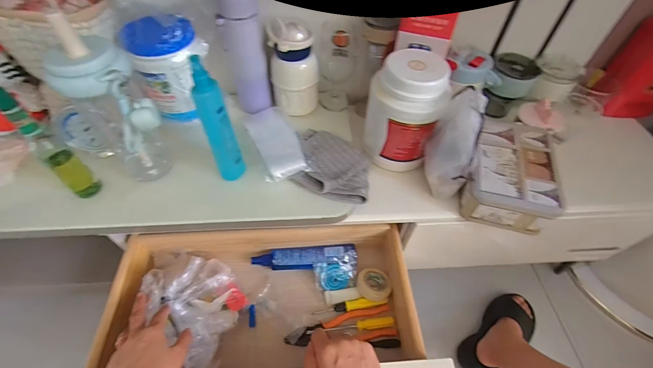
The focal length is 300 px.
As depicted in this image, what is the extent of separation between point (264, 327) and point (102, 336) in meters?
0.248

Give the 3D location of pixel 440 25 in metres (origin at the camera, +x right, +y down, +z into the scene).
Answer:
(0.177, -0.246, 0.471)

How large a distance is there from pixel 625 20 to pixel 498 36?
0.804ft

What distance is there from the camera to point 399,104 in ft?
1.516

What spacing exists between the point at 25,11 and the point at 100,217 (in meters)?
0.305

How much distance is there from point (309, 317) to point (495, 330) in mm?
446

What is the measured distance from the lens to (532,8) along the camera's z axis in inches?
23.33

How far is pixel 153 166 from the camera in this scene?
52.1 cm

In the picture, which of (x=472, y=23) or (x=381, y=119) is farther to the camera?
(x=472, y=23)

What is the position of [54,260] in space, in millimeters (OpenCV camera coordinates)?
(-912, 257, 1020)

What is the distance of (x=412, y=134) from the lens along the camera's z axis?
49.8 centimetres

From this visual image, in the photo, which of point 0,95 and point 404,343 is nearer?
point 0,95

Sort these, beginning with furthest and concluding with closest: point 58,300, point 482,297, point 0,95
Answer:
point 58,300
point 482,297
point 0,95

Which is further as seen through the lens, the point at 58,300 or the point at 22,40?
the point at 58,300

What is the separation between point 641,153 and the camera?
669mm

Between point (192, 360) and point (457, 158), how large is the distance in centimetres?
48.6

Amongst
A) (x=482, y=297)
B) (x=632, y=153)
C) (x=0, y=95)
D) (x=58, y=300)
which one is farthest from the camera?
(x=58, y=300)

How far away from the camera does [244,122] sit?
1.919 feet

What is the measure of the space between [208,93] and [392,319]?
19.01 inches

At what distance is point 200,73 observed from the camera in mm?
375

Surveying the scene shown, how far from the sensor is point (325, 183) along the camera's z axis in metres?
0.482

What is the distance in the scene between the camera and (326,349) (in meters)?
0.386

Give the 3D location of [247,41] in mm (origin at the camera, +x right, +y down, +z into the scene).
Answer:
(-136, -245, 523)
